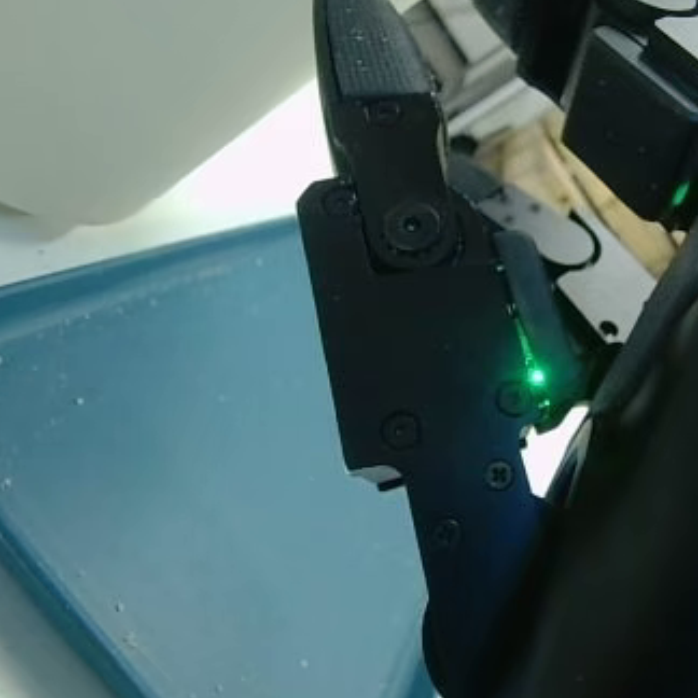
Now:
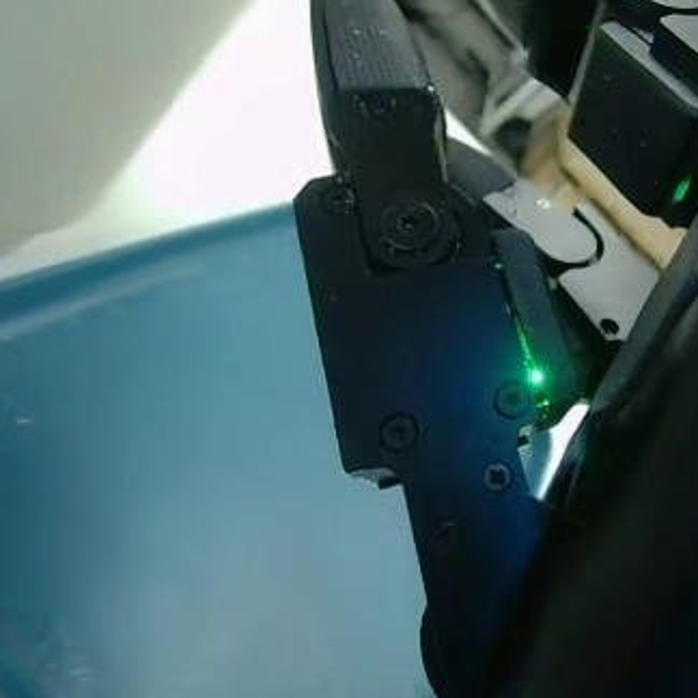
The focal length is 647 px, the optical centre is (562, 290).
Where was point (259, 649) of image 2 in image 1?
[264, 632]
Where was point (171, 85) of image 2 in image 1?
[259, 115]
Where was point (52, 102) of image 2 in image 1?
[156, 117]
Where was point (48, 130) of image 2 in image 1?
[143, 139]
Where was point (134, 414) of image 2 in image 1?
[168, 404]
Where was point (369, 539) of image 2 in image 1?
[353, 542]
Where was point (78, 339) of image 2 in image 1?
[123, 328]
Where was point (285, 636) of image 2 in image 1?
[285, 623]
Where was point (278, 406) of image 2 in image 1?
[283, 409]
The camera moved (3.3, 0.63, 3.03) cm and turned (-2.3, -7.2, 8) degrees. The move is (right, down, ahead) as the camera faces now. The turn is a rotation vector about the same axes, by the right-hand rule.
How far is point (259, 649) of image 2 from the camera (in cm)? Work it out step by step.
Same point in image 1: (264, 632)
Lens distortion: small
Without the rotation = (264, 632) rotated by (2.3, 7.2, -8) degrees = (407, 616)
Disparity in x = 407 - 259 = 148 px
Pixels from centre = 407 - 562 = -155 px
Depth = (focal length × move right - pixels from centre × move ahead) / disparity = (647 × 3.3 - (-155) × 3.03) / 148 = (2135.1 - (-469.65)) / 148 = 2604.75 / 148 = 17.6 cm
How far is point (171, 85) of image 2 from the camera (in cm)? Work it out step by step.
Same point in image 1: (259, 115)
Lens distortion: small
Without the rotation = (259, 115) rotated by (2.3, 7.2, -8) degrees = (329, 133)
Disparity in x = 329 - 171 = 158 px
Pixels from centre = 329 - 562 = -233 px
Depth = (focal length × move right - pixels from centre × move ahead) / disparity = (647 × 3.3 - (-233) × 3.03) / 158 = (2135.1 - (-705.99)) / 158 = 2841.09 / 158 = 18.0 cm
